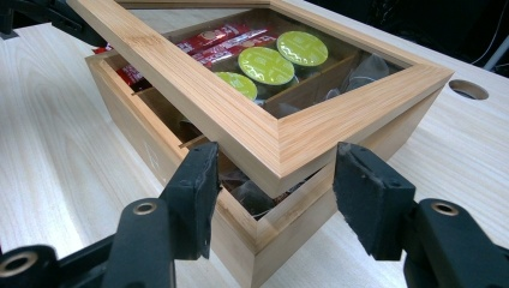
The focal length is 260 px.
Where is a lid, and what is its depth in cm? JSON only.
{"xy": [301, 47], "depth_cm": 26.2}
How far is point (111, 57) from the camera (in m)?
0.236
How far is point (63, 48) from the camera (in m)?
0.387
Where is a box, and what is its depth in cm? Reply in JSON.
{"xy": [276, 147], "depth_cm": 9.5}
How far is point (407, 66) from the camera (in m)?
0.232
